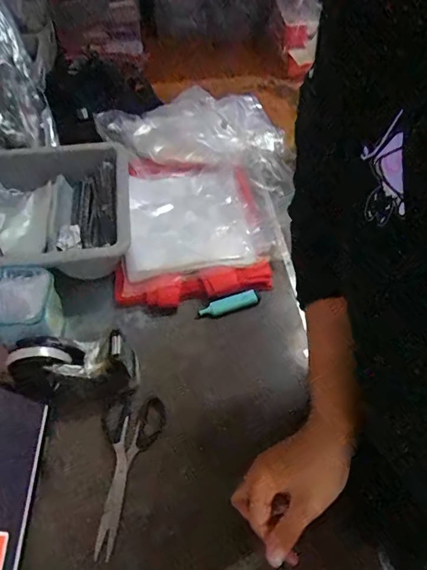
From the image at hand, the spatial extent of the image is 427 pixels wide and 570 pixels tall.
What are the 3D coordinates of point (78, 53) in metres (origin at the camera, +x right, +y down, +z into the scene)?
(-0.367, -0.630, 1.222)

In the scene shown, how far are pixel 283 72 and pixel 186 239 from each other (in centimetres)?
63.6

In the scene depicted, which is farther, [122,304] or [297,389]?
[122,304]

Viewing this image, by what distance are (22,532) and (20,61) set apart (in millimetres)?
781

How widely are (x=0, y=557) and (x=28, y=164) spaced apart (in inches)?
25.40

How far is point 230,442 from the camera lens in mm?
619

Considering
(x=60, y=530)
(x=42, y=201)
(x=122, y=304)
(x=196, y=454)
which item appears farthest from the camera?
(x=42, y=201)

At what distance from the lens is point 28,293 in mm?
663

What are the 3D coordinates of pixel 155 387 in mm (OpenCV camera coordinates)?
(-84, 150, 657)

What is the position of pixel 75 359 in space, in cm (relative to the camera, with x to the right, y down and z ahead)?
(-18.7, 10.0, 60.8)

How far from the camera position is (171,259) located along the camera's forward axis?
2.450ft

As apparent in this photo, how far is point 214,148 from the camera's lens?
3.019ft

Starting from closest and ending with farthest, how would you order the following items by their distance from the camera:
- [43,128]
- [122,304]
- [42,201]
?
[122,304] < [42,201] < [43,128]

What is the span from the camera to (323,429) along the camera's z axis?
0.426 meters

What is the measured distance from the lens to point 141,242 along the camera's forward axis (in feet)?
2.476

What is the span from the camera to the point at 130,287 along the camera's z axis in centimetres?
72.8

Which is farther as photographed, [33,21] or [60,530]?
[33,21]

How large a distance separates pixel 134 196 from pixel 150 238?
4.21 inches

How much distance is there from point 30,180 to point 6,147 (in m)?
0.076

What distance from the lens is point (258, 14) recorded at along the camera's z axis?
1.358 metres

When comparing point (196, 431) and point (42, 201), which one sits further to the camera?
point (42, 201)

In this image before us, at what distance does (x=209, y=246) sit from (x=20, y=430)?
15.78 inches

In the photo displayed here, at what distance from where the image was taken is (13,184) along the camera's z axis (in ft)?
2.785
